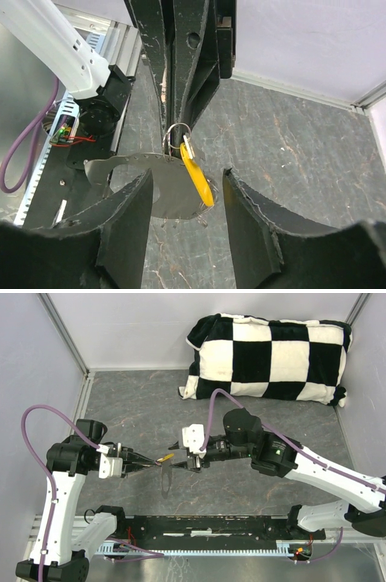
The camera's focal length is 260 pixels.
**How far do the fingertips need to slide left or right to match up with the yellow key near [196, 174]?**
right by 0.6 centimetres

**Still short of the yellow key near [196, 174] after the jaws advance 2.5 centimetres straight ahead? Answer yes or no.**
no

